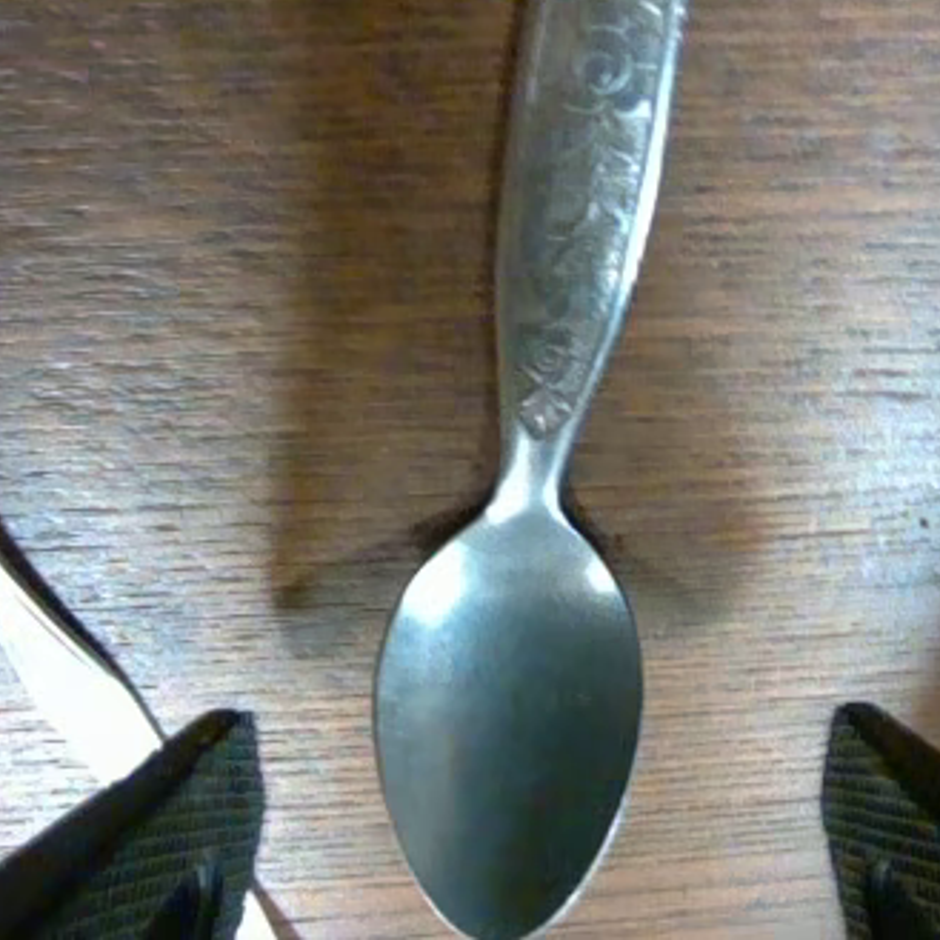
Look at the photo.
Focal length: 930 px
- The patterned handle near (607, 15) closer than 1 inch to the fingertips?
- nope
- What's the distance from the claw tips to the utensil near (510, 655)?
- about 11 millimetres
